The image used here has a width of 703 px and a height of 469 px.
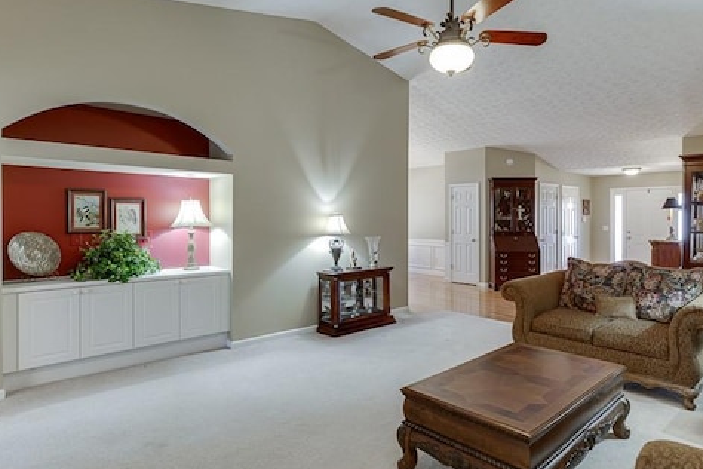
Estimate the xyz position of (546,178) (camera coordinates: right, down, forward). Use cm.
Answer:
(418, -119, 904)

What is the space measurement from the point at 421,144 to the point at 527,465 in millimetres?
7150

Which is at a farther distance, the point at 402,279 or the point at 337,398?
the point at 402,279

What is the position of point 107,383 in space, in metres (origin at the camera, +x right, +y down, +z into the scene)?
(-1.96, 1.20, 3.64)

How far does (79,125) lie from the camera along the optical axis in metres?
3.94

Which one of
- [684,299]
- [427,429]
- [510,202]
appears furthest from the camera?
[510,202]

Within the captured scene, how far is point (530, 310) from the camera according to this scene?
3841 millimetres

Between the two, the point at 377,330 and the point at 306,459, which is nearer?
the point at 306,459

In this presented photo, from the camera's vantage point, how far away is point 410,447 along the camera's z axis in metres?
2.28

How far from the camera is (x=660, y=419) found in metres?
2.83

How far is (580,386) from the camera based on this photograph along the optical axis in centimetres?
226

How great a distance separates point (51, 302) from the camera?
11.8ft

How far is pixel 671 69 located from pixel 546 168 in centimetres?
447

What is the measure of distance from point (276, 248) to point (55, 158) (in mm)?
2148

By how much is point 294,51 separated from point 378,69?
127cm

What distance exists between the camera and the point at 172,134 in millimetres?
4481

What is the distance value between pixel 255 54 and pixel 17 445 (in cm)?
378

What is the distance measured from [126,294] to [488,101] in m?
5.10

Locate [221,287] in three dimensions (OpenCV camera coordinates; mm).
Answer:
(-1313, 530, 4505)

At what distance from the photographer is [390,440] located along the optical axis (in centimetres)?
266

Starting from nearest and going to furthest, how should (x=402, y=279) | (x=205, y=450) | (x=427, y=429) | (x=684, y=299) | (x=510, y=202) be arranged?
(x=427, y=429) < (x=205, y=450) < (x=684, y=299) < (x=402, y=279) < (x=510, y=202)

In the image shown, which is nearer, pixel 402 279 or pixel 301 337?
pixel 301 337

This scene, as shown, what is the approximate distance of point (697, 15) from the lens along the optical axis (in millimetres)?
3793
